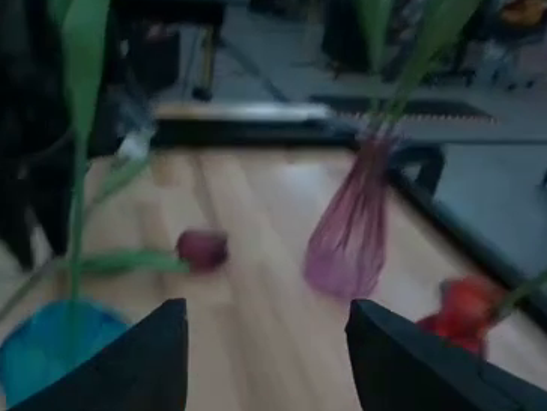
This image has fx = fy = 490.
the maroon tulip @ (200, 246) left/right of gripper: left
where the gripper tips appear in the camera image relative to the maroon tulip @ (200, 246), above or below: below
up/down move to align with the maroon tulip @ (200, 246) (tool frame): down by 10.0 cm
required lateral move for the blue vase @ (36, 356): left
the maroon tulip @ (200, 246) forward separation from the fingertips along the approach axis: 29.3 cm
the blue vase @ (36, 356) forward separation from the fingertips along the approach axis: 9.8 cm
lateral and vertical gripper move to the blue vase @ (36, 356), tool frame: left by 10.0 cm, down by 7.8 cm
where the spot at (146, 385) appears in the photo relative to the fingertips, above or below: below
